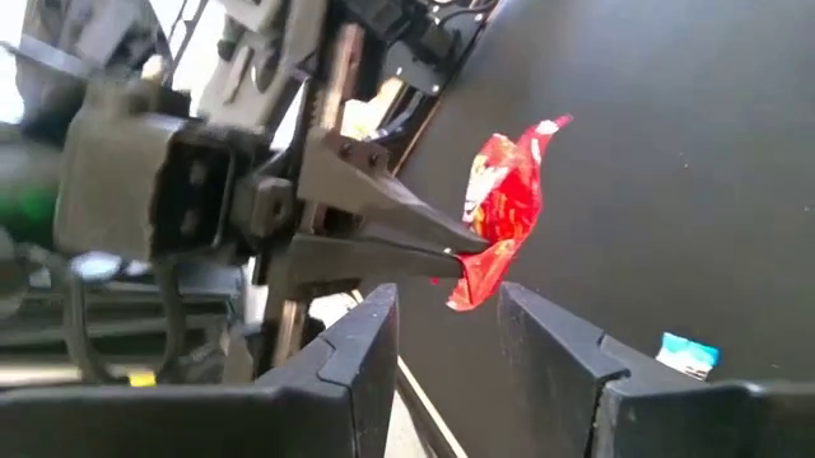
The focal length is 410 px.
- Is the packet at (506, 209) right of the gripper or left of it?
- Going by the photo, right.
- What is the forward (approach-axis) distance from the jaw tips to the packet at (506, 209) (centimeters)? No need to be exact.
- 5 cm in the pointing direction.
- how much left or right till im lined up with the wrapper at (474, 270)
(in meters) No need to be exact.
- Roughly 0.01 m right for the wrapper at (474, 270).
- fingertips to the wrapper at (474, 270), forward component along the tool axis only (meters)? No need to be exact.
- Something like 0.04 m.
